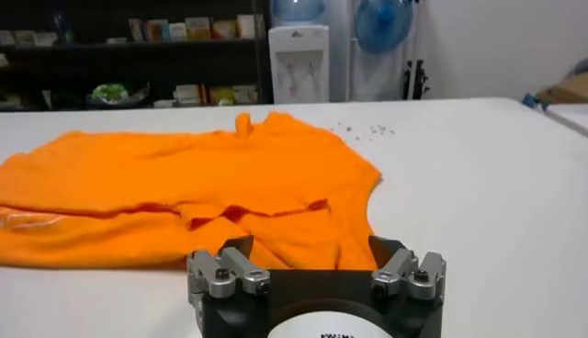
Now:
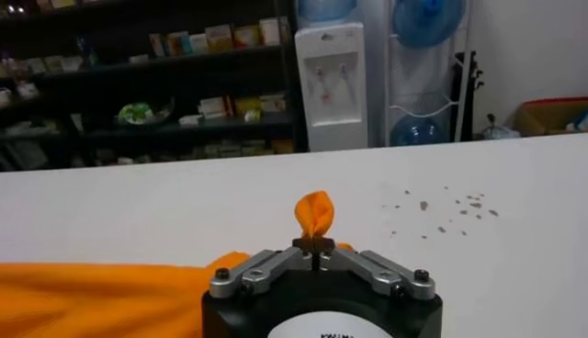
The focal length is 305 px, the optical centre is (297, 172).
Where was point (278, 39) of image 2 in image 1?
[253, 34]
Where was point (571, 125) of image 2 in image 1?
hidden
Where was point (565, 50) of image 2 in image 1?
[493, 66]
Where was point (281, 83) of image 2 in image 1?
[254, 75]
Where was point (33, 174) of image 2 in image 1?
[34, 114]
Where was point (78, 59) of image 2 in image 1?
[52, 35]
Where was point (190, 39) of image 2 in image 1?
[170, 27]
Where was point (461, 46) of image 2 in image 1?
[411, 54]
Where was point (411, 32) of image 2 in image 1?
[368, 37]
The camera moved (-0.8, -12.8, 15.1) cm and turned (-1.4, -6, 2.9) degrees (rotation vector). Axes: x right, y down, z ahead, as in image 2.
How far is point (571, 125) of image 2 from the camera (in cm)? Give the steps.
Same point in image 1: hidden, so can't triangulate
Depth ≈ 152.2 cm
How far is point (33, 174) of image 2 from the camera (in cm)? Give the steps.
Same point in image 1: (34, 114)
Lens distortion: small
Corrected for the turn = (34, 114) rotated by (1.4, 6, -2.9) degrees = (82, 123)
Shift in y = 123 − 174 = -51 px
Pixels from centre = 123 − 172 = -49 px
Depth = (focal length × move down − pixels from centre × move ahead) ÷ shift = (305 × (-12.8) − (-49) × 15.1) ÷ (-51) = (-3904 − (-739.9)) ÷ (-51) = -3164.1 ÷ (-51) = 62.0 cm
